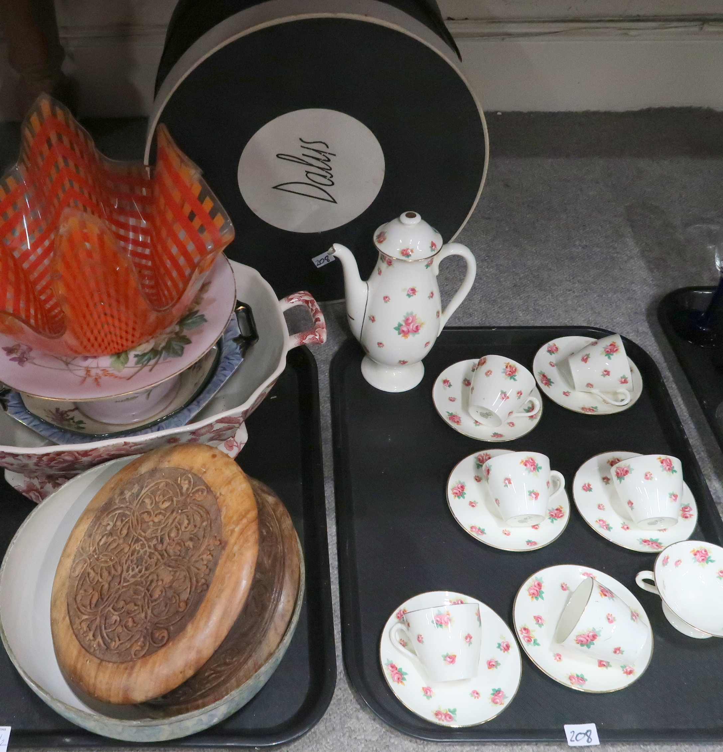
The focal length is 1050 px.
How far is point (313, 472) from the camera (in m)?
1.067
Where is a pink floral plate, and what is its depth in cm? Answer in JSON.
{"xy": [544, 624], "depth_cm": 97.0}
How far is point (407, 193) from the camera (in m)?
1.125
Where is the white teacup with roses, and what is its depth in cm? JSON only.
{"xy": [442, 640], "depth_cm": 90.8}
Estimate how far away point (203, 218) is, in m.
0.868
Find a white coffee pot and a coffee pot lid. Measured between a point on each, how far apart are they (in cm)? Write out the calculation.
White coffee pot: pixel (400, 300), depth: about 105.6 cm
Coffee pot lid: pixel (407, 237), depth: about 101.4 cm
Offset across the image: about 5.7 cm
Depth offset = 105.6 - 101.4 = 4.2 cm
Total distance = sqrt(offset across the image^2 + depth offset^2) = sqrt(5.7^2 + 4.2^2) = 7.1 cm
